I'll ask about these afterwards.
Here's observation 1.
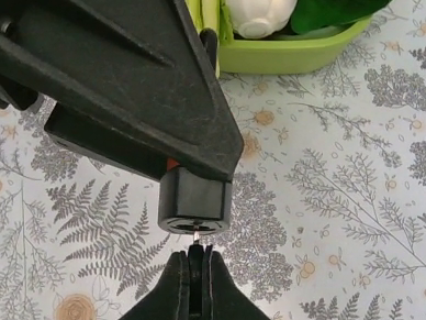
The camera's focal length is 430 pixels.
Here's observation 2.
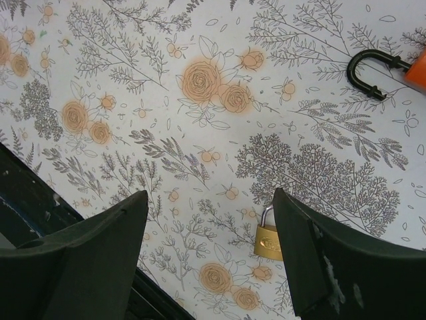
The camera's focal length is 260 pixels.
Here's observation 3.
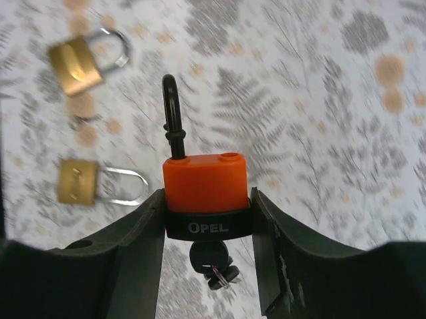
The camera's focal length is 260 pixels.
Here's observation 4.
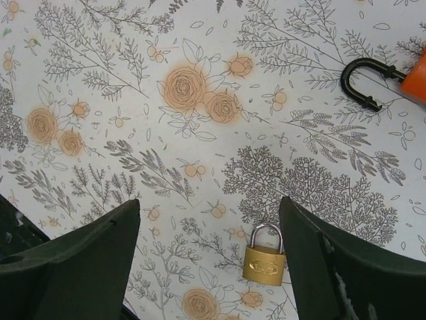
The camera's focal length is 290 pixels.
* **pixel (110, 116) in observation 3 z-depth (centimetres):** 34.5
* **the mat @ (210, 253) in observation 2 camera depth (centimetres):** 29.8
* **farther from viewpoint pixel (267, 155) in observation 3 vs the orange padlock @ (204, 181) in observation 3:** pixel (267, 155) in observation 3
